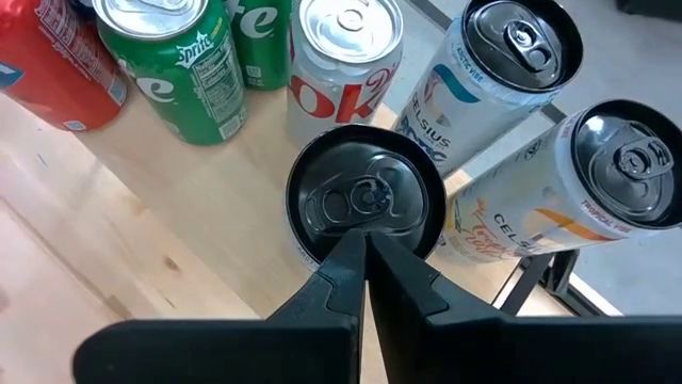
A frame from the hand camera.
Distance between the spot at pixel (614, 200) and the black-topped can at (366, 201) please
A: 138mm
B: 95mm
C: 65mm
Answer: B
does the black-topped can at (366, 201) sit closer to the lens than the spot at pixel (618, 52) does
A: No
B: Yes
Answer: B
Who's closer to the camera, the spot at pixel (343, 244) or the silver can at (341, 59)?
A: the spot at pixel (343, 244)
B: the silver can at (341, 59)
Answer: A
